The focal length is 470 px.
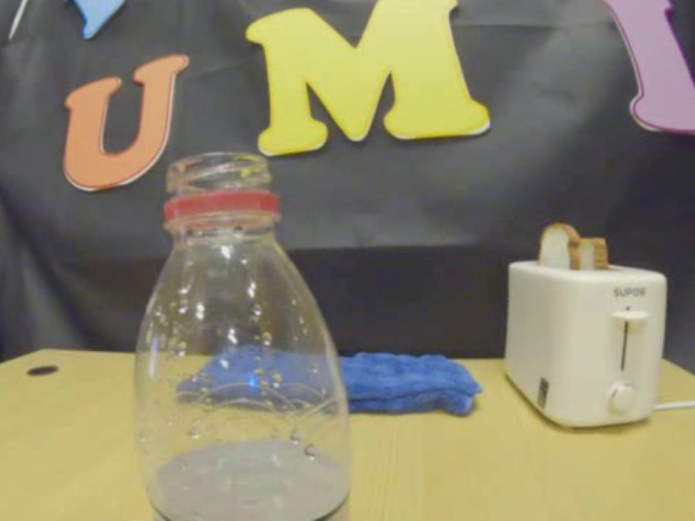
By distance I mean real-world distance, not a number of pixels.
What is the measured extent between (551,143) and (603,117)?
9.8 cm

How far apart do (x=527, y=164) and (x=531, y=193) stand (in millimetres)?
44

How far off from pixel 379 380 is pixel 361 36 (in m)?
0.578

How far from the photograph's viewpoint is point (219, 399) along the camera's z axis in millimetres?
101

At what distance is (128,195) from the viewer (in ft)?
2.465

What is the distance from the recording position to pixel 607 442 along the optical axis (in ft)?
1.111

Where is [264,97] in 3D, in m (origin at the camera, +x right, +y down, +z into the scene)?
(-0.121, -0.304, 0.694)

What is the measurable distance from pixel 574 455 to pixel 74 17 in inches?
52.72

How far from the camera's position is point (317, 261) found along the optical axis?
25.91 inches

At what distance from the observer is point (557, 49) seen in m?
0.559

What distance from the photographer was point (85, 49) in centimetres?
82.8

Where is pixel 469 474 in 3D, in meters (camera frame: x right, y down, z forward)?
(0.101, 0.179, 0.309)

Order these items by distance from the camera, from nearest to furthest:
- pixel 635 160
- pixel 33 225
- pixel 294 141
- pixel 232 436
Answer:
pixel 232 436
pixel 635 160
pixel 294 141
pixel 33 225

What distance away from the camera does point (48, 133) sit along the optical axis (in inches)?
32.54

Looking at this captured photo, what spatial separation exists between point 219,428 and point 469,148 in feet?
1.924

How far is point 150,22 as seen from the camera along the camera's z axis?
0.782 meters

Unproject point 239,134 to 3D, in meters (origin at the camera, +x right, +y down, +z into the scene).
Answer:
(-0.163, -0.234, 0.701)

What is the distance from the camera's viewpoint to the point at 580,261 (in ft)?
1.470

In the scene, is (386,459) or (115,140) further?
(115,140)

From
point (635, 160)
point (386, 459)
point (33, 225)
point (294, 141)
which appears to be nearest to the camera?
point (386, 459)

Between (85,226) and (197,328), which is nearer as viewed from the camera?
(197,328)

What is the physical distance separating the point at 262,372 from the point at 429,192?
0.550 metres

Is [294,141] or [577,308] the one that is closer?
[577,308]
